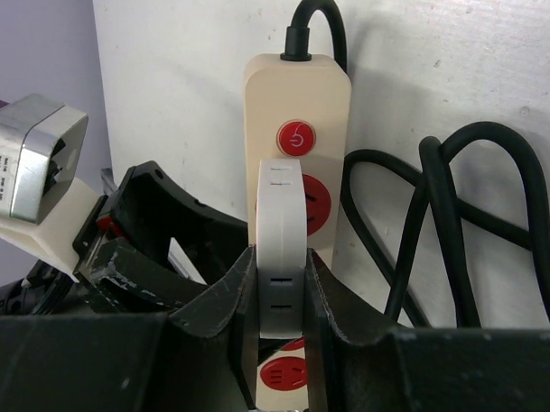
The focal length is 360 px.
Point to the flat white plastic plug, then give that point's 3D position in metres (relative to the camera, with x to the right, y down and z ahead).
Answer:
[284, 216], at (0.003, 0.004, 0.121)

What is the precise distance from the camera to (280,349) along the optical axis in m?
0.198

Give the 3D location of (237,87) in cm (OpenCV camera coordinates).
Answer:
(-2.9, -9.1, 27.5)

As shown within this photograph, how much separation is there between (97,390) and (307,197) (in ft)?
0.440

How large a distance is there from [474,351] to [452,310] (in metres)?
0.167

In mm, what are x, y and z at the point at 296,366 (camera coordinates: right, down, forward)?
(13, 96, 209)

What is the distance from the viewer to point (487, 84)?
14.1 centimetres

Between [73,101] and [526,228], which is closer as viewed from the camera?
[526,228]

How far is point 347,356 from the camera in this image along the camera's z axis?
47 mm

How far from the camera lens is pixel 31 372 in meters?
0.032

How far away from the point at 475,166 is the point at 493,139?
1.8 centimetres

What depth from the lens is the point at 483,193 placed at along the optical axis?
0.499 ft

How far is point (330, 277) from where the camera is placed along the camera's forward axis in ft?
0.350

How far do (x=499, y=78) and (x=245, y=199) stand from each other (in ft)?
0.681

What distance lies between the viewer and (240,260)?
0.418 ft

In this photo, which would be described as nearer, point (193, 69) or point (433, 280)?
point (433, 280)

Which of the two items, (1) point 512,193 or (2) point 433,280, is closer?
(1) point 512,193

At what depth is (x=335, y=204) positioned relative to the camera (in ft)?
0.537
